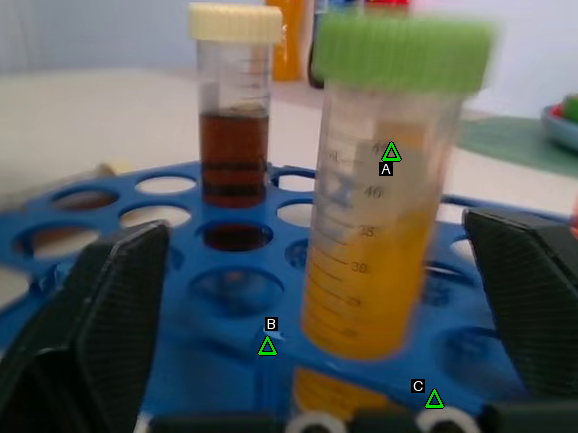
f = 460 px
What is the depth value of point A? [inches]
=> 3.6 inches
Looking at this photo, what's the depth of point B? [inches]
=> 4.3 inches
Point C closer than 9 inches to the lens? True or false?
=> true
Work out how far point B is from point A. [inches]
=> 2.1 inches
